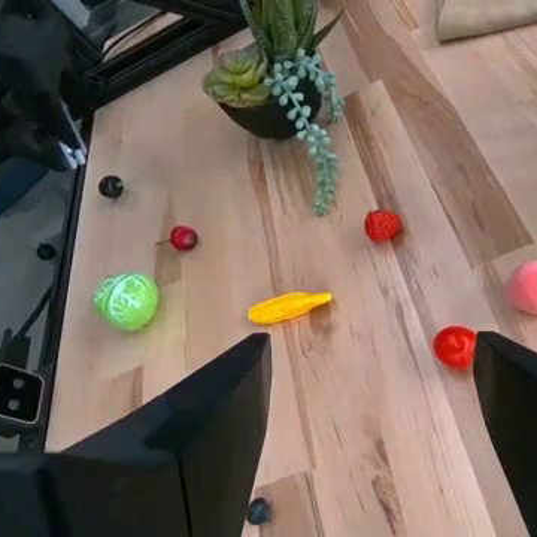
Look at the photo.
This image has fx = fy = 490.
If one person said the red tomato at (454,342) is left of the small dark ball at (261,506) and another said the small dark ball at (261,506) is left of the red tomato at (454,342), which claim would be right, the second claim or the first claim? the second claim
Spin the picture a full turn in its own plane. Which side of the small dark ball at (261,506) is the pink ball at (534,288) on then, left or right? right
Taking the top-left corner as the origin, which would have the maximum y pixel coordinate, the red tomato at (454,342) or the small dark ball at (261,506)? the small dark ball
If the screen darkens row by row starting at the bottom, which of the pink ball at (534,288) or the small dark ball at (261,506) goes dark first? the small dark ball
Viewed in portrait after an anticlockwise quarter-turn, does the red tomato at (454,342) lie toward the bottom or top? top
